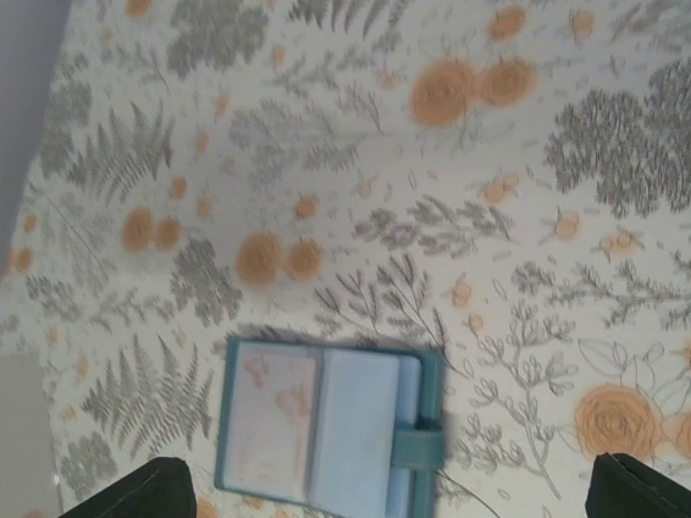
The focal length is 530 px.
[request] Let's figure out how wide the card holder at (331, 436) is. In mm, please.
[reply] 98 mm
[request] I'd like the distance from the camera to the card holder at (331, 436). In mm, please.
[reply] 316 mm
